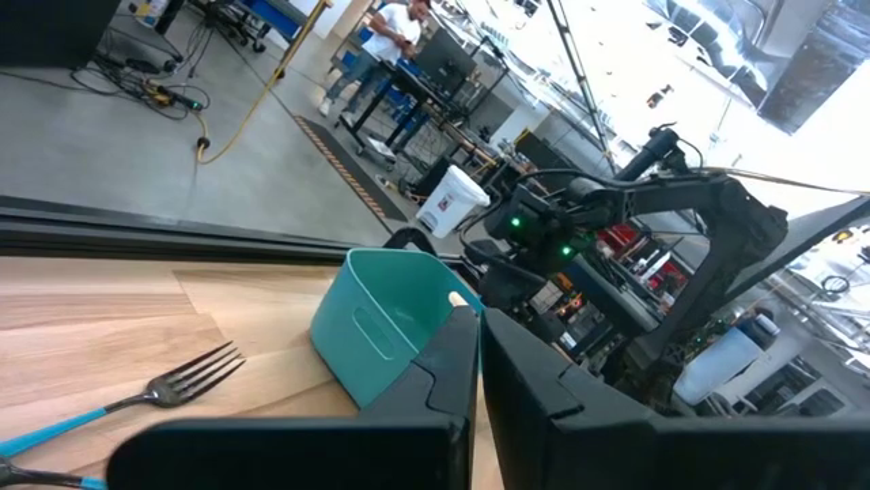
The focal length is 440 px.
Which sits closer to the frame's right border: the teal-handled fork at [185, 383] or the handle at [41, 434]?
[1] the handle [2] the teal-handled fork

2

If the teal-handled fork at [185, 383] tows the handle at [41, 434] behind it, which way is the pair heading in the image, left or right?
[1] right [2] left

1

